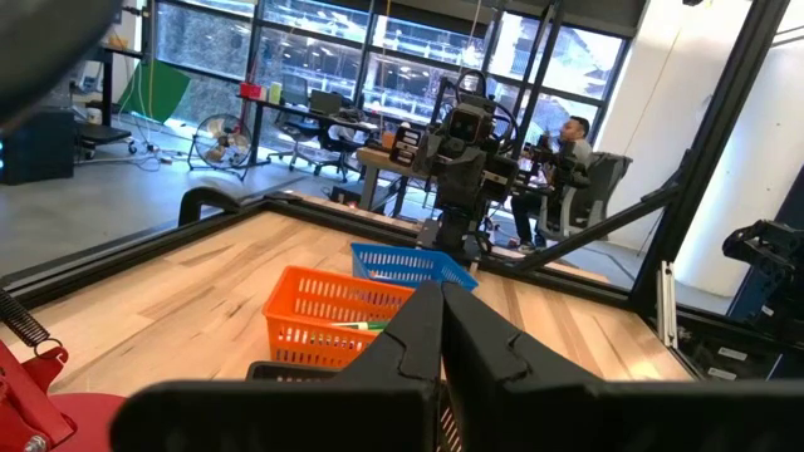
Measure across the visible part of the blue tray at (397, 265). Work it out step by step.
Actual span ≈ 16.0 cm
Opposite edges: (353, 261), (469, 273)
Apparent span = √((469 - 353)² + (273 - 261)²) = 117 px
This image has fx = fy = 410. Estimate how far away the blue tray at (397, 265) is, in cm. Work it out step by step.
Depth = focal length · actual span / apparent span = 410 · 16.0 / 117 = 56.1 cm
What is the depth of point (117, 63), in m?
4.092
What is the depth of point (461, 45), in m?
3.732
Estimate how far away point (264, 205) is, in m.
0.793
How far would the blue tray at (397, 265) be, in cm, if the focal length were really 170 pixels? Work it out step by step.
Depth = focal length · actual span / apparent span = 170 · 16.0 / 117 = 23.2 cm
